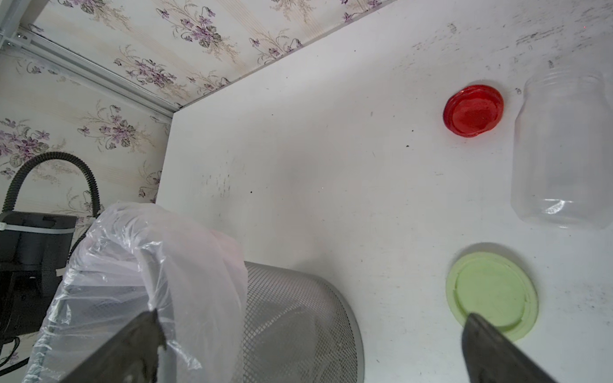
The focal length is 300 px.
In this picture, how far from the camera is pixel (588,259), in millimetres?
277 mm
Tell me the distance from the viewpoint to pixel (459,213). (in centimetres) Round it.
35 cm
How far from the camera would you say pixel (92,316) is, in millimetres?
314 mm
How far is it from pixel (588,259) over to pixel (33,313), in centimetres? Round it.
56 cm
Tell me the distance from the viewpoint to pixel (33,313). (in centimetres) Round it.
33 cm
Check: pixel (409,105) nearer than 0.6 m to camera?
yes
